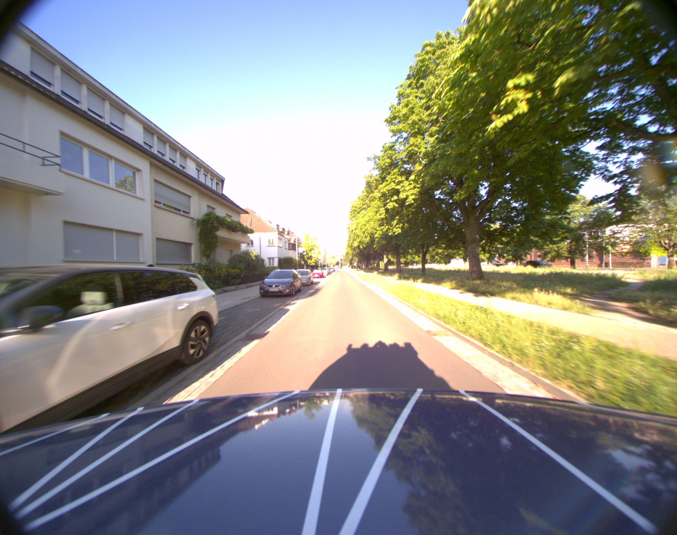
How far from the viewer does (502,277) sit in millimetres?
13628

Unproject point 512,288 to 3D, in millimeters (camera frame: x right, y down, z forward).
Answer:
(7004, 757, 9637)

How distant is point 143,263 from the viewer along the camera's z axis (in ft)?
37.6

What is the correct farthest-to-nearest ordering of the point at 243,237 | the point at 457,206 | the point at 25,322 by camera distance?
the point at 243,237, the point at 457,206, the point at 25,322

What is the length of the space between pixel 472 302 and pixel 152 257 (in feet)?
48.3

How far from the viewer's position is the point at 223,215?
66.0 ft

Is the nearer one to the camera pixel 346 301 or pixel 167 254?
pixel 346 301

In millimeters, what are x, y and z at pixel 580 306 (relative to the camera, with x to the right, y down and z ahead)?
(6471, 984, 6393)

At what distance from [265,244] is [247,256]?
62.0 ft

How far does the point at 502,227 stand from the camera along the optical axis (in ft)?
50.6

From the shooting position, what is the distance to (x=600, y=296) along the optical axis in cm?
753

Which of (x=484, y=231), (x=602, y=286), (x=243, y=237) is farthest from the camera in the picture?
(x=243, y=237)

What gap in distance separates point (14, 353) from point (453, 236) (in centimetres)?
2006

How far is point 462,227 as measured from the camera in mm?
15935

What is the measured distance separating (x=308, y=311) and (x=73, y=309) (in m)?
6.77

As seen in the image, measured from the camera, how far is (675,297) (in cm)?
621

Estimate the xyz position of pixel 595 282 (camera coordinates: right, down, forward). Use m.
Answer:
(11.17, 0.53, 10.39)

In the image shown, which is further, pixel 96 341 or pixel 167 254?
pixel 167 254

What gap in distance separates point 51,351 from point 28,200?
30.4ft

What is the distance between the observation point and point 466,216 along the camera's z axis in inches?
582

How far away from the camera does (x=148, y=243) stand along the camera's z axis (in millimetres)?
11804

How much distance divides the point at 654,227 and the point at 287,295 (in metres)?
35.7
